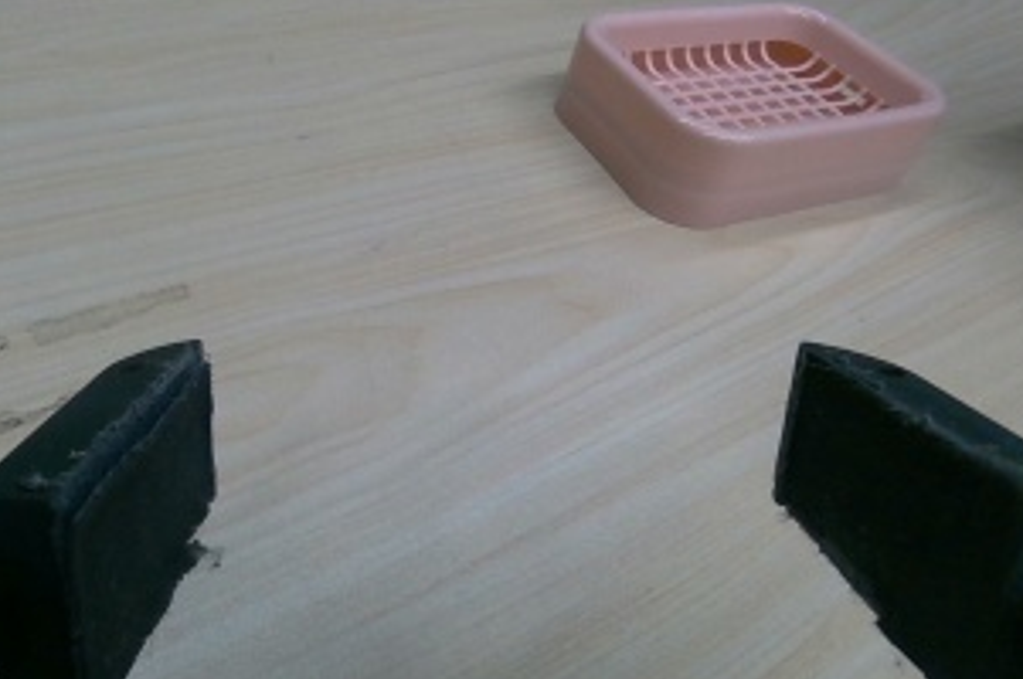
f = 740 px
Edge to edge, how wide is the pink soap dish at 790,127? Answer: about 132 millimetres
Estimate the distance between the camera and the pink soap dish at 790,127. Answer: about 234 millimetres
